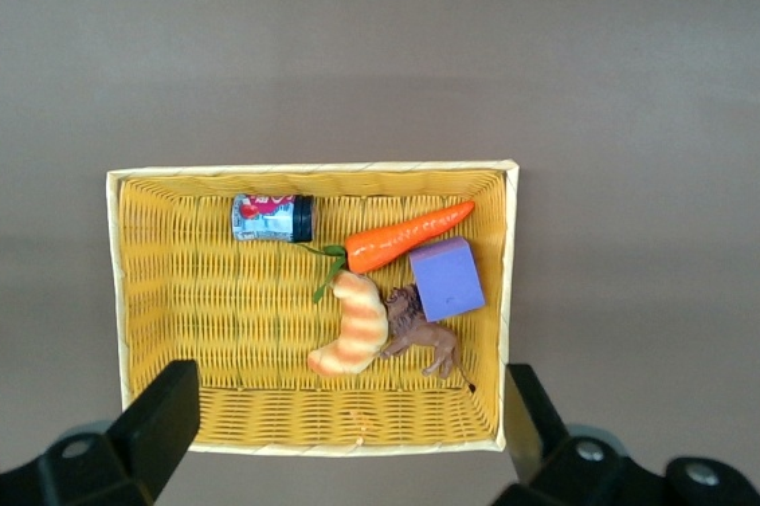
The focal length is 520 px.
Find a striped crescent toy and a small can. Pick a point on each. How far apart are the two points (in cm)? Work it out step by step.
Striped crescent toy: at (351, 329), depth ≈ 53.7 cm
Small can: at (270, 219), depth ≈ 50.7 cm
Gap across the image ≈ 13.9 cm
Depth gap = 53.7 − 50.7 = 3.0 cm
Straight-line distance = √(gap across the image² + depth gap²) = √(13.9² + 3.0²) = 14.2 cm
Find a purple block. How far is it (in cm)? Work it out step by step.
Location: (446, 281)
Opposite edges: (437, 243), (457, 314)
Size in the image = √((457 − 437)² + (314 − 243)²) = 74 px
Physical size ≈ 7.1 cm
Depth = focal length × physical size / size in the image = 520 × 7.1 / 74 = 49.9 cm
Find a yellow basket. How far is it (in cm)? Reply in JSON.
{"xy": [313, 439], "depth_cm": 52.2}
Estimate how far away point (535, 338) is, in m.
0.57
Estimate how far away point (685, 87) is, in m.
0.55
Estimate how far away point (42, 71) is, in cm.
54.2
